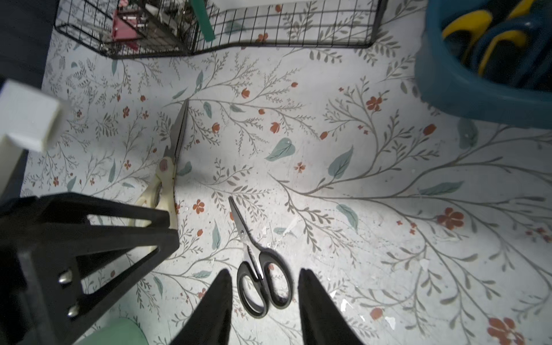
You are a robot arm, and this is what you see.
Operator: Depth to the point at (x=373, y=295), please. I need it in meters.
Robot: 0.166 m.
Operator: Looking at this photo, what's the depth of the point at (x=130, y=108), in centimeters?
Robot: 30.0 cm.
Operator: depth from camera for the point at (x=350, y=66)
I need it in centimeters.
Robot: 18.8 cm.
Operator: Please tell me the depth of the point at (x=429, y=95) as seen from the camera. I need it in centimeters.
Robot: 14.3 cm.
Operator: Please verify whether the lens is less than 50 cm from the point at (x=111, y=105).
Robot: Yes.
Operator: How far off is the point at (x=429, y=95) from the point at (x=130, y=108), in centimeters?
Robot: 37.0 cm.
